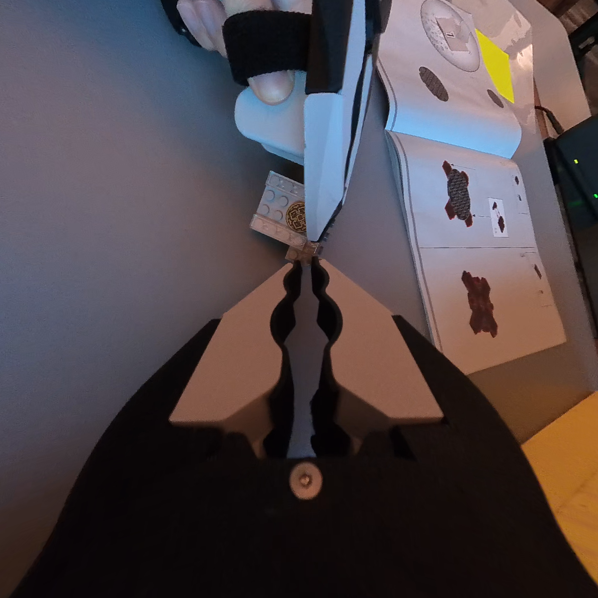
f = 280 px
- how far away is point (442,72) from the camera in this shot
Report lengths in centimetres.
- 25.7 centimetres from the camera.
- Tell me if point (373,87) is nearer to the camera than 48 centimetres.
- Yes.
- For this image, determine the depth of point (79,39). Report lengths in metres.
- Depth: 0.138 metres.
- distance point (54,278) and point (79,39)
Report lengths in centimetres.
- roughly 12.2 centimetres
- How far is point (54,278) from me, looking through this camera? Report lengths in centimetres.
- Maybe 12.0 centimetres.
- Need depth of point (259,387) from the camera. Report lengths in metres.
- The camera is 0.073 metres from point (259,387).
